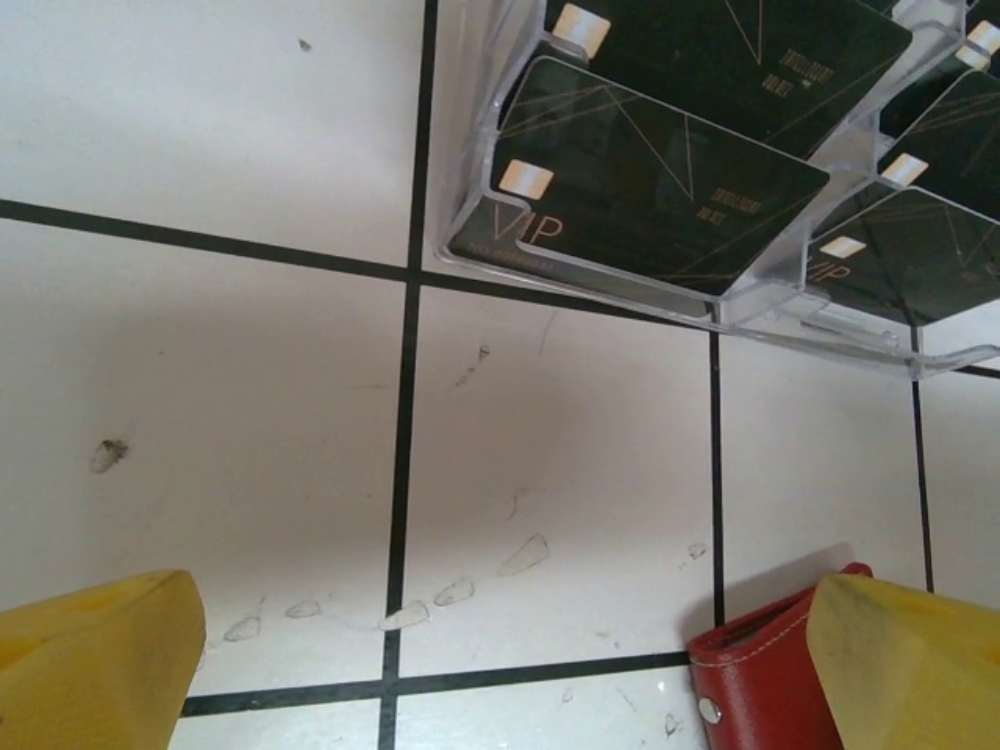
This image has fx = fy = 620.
Prompt: Measured horizontally, which side edge of the photo is a shorter distance from the thin credit card located at 653,194: right or left?
Response: right

Prompt: Is the pixel column number of the thin credit card located at 653,194 higher than that of the image's centre column?
Response: yes

